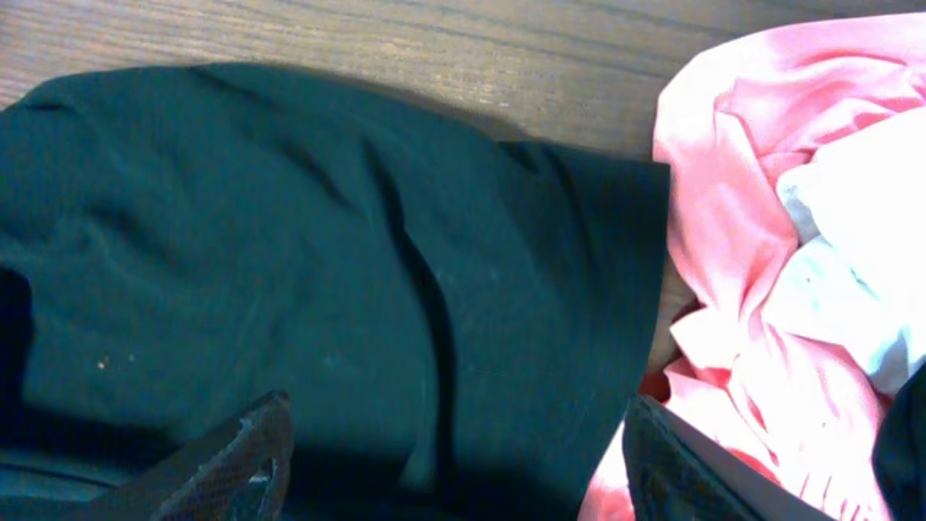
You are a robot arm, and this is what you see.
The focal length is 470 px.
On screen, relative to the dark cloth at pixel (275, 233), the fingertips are lower.
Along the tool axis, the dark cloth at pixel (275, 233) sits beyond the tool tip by 0.151 meters.
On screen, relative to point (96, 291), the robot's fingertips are lower.
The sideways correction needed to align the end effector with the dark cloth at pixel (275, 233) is 0.095 meters left.
